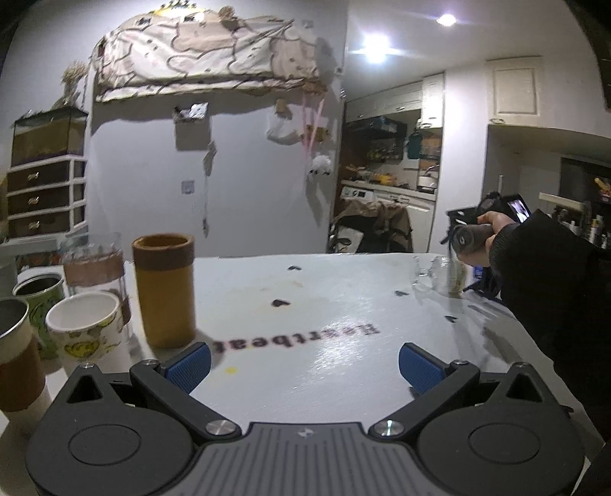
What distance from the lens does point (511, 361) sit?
31.7 centimetres

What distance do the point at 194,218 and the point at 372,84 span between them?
239.2 centimetres

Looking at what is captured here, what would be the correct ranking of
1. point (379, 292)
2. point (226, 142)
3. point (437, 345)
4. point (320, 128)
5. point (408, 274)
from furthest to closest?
point (320, 128) > point (226, 142) > point (408, 274) > point (379, 292) > point (437, 345)

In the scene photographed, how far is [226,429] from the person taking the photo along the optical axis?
61mm

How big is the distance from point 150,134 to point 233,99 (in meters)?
0.378

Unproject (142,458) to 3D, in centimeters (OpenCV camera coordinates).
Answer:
(-3.5, 3.9, 4.5)

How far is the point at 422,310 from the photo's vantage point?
0.464m

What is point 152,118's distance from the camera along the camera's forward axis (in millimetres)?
919

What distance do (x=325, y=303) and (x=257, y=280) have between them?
145mm

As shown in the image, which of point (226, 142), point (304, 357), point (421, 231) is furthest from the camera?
point (421, 231)

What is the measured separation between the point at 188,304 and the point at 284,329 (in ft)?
0.429

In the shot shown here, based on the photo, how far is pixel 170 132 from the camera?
0.972 metres

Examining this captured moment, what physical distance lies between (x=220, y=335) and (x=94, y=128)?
3.794 feet

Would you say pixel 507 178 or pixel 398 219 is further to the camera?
pixel 507 178

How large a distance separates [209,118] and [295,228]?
0.644 m

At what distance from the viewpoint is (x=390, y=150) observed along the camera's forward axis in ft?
10.083

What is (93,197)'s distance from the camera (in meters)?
0.941

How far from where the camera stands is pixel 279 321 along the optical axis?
0.393m

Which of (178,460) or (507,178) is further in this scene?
(507,178)

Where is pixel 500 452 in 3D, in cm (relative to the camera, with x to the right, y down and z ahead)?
(4.4, 3.9, 4.4)

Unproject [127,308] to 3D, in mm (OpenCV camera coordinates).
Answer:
(-213, 36, 295)

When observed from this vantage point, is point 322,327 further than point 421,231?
No

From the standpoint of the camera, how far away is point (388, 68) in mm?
1885
